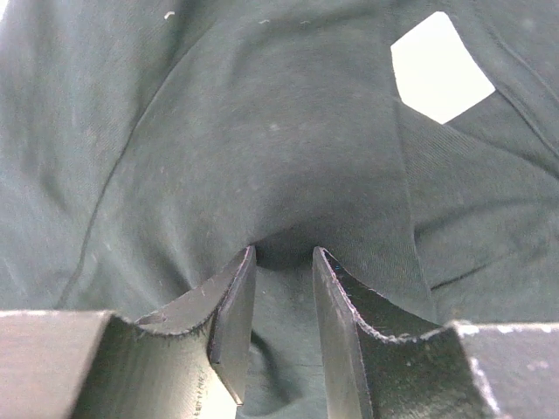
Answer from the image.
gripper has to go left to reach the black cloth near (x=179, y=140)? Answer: Yes
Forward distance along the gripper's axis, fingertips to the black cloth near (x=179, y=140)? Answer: About 3.2 cm
